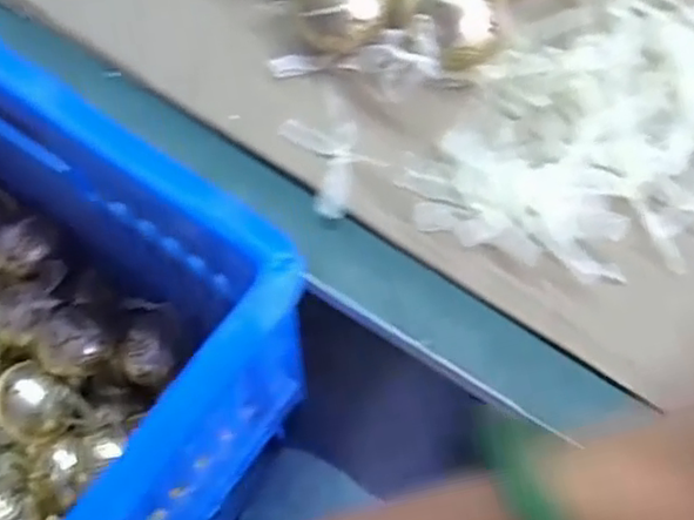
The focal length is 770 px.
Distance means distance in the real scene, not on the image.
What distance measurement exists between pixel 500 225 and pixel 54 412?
38.9 cm

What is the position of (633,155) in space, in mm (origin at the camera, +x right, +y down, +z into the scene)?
(147, -54, 390)

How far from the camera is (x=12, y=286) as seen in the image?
24.69 inches

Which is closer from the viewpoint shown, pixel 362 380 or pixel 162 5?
pixel 162 5

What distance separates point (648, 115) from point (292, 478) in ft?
1.066

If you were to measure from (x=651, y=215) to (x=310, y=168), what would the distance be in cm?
17.6

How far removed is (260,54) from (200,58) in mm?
37

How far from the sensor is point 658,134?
1.299ft

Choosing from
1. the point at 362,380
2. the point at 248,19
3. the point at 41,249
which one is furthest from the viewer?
the point at 41,249

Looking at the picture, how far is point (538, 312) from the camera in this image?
0.370 metres

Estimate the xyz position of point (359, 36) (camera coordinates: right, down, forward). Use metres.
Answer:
(0.007, -0.116, 0.396)

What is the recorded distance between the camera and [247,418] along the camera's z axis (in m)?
0.459

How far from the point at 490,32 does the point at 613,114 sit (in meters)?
0.077

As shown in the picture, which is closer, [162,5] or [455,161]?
[455,161]

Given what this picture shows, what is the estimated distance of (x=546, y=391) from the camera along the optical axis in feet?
1.263

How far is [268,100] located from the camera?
1.389 ft

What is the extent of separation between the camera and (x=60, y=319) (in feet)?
1.888

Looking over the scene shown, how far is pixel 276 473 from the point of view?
1.740ft

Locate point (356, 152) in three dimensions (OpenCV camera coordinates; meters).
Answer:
(0.005, -0.057, 0.402)

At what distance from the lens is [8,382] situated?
1.921ft

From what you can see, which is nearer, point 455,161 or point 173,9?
point 455,161

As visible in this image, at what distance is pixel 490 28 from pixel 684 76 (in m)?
0.105

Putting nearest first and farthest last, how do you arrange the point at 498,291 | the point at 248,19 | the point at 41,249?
the point at 498,291 < the point at 248,19 < the point at 41,249
